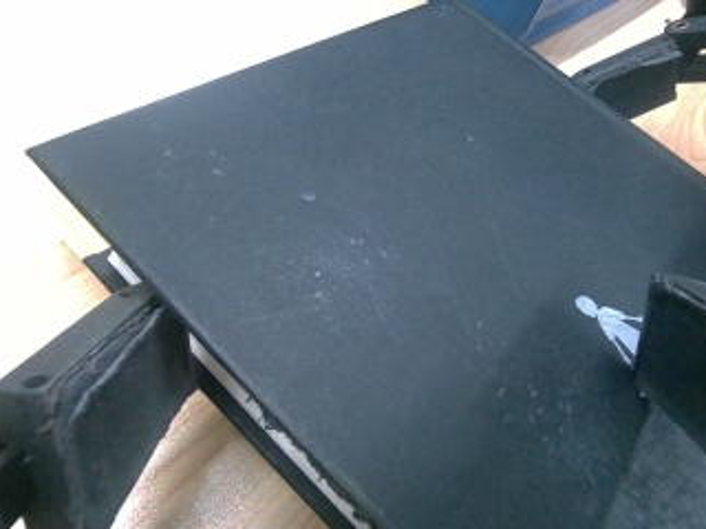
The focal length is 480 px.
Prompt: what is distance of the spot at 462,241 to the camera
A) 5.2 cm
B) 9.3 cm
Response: B

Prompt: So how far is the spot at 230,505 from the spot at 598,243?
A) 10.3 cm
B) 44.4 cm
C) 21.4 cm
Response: A

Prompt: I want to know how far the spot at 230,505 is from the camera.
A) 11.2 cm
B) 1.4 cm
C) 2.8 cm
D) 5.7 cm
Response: A

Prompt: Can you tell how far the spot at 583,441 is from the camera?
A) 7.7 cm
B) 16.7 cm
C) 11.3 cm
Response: A

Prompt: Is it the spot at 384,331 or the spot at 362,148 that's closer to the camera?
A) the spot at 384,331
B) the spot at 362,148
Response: A

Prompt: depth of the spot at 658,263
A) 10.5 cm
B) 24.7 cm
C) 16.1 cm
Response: A

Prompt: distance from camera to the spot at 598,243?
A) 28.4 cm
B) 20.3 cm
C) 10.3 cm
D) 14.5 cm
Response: C

